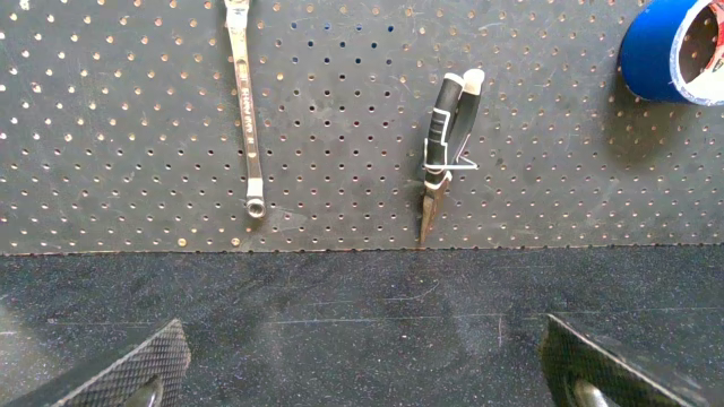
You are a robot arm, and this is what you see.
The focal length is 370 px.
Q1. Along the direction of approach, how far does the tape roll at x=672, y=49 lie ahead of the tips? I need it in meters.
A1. The tape roll at x=672, y=49: 0.244 m.

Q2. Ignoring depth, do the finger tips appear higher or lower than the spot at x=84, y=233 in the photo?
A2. The finger tips are lower in the photo.

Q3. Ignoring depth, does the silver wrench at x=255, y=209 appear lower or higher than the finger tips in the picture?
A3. The silver wrench at x=255, y=209 is higher in the picture.

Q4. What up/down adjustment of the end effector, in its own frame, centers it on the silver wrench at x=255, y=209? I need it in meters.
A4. Go 0.086 m down.

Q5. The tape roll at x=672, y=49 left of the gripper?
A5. No.

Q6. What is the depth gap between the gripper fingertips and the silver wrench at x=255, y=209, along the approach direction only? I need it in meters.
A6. It's 0.233 m.

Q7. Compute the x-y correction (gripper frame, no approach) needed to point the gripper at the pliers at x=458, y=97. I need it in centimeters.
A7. To center the pliers at x=458, y=97 on the tool axis, the gripper moves 6.5 cm right and 2.2 cm up.

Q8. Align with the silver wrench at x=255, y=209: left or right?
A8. That's left.

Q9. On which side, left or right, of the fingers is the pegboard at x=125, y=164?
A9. I'd say left.

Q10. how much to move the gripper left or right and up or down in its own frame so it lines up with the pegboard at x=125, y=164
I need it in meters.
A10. It's 0.222 m left and 0.040 m down in the gripper's frame.

